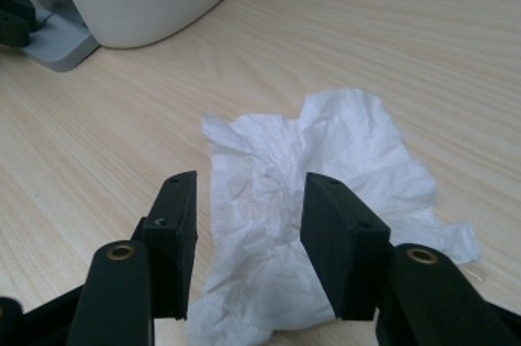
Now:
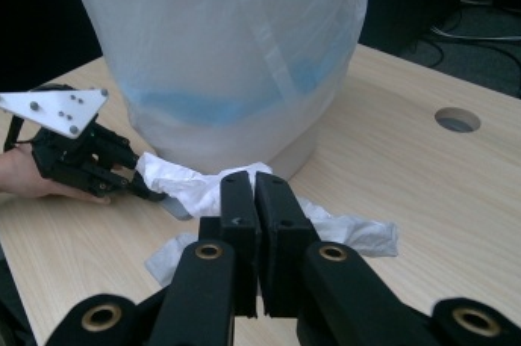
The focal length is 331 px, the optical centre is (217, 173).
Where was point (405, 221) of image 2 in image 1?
[395, 28]
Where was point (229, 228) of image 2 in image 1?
on the gripper
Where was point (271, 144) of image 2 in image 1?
out of view
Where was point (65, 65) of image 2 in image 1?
out of view
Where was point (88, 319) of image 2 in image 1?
on the gripper
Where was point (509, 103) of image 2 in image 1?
out of view
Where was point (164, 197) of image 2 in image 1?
[28, 39]
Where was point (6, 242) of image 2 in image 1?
out of view
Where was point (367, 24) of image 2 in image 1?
out of view
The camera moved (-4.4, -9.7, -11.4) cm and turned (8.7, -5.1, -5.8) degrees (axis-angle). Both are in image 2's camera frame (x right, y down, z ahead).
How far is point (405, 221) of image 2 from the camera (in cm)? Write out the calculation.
Match in image 1: (395, 28)
Lens distortion: small
With the camera's turn undone = (395, 28) rotated by (-8.7, 5.1, 5.8) degrees = (436, 98)
Disparity in y = 98 − 221 = -123 px
Pixels from centre = 98 − 173 = -75 px
Depth = (focal length × move down − pixels from centre × move ahead) / disparity = (331 × (-9.7) − (-75) × (-11.4)) / (-123) = (-3210.7 − 855) / (-123) = -4065.7 / (-123) = 33.1 cm
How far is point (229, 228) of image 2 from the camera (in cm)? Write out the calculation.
Match in image 1: it moves with the camera, so can't triangulate
Depth ≈ 7.6 cm
